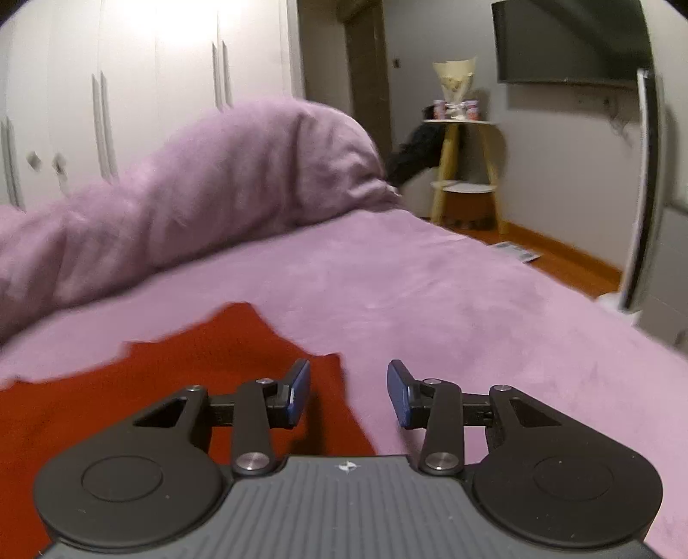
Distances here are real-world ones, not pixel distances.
how far away is the spot at pixel [574, 134] from the spot at pixel [537, 173]
Answer in a sentence.
It's about 35 centimetres.
Compute the norm of the vector from the spot at pixel [443, 109] to the spot at pixel [428, 319]. Answer in a sentence.
It comes to 174 centimetres.
How far away from the viewer does the spot at pixel [428, 319] sit? Answer in a sentence.
That's 25 centimetres.
Tell me how far it is between the spot at pixel [548, 218] and the spot at pixel [483, 124]. Tell me briefly.
approx 67 centimetres
